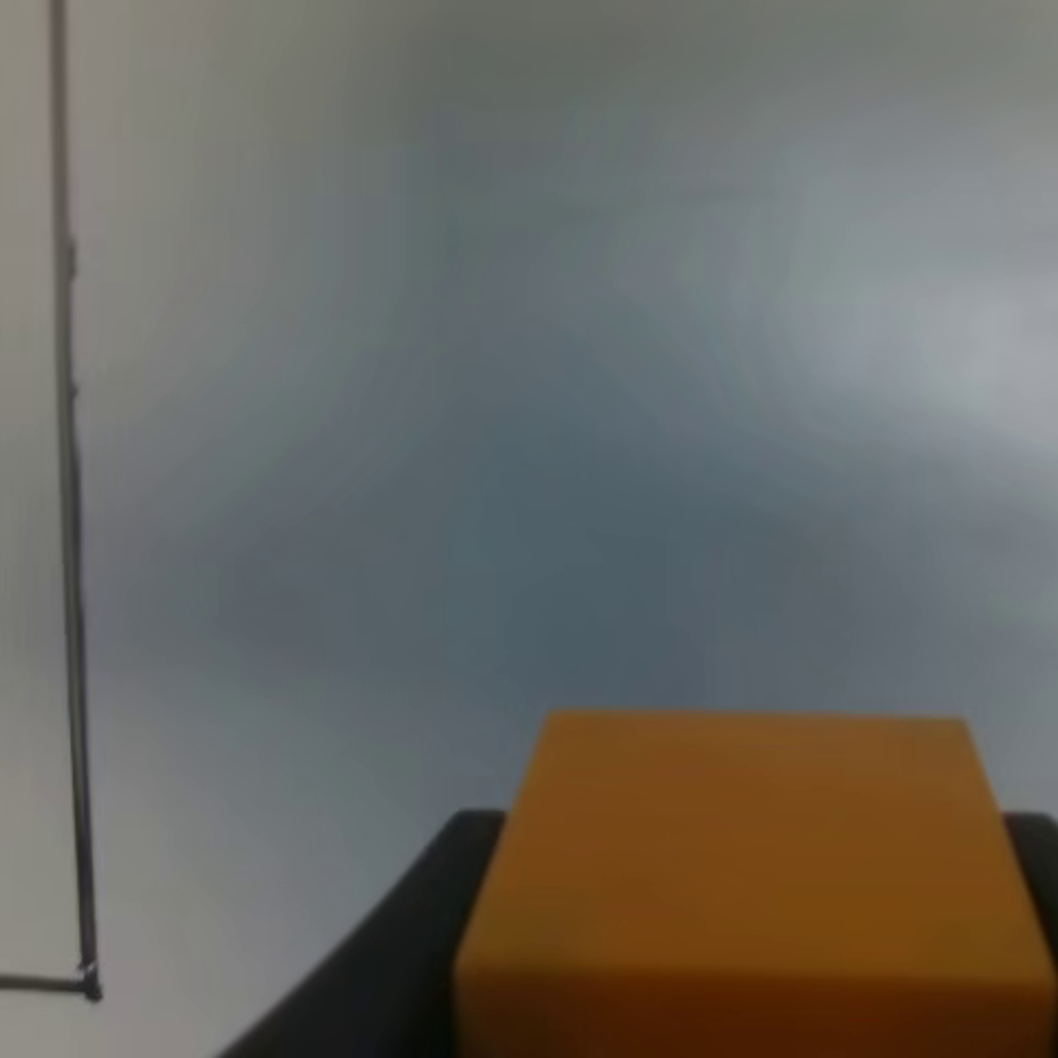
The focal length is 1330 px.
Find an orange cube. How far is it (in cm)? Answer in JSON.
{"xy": [717, 882], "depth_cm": 10.1}
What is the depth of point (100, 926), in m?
0.218
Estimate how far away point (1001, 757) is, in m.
0.206
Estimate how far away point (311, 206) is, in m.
0.189
